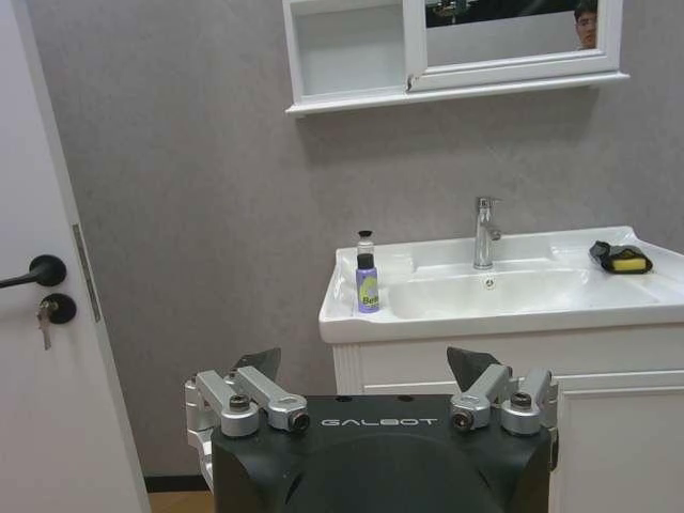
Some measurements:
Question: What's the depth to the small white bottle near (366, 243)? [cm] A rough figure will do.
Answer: 96 cm

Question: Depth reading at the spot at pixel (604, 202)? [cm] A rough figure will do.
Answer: 112 cm

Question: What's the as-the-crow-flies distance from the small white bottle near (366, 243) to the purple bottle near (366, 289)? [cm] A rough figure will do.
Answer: 14 cm

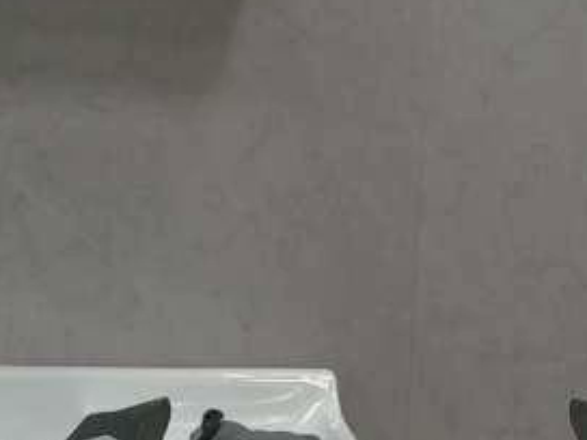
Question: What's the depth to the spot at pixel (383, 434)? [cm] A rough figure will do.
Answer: 79 cm

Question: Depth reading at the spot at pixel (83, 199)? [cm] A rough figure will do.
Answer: 73 cm

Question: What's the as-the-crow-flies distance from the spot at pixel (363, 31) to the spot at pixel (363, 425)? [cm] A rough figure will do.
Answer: 37 cm

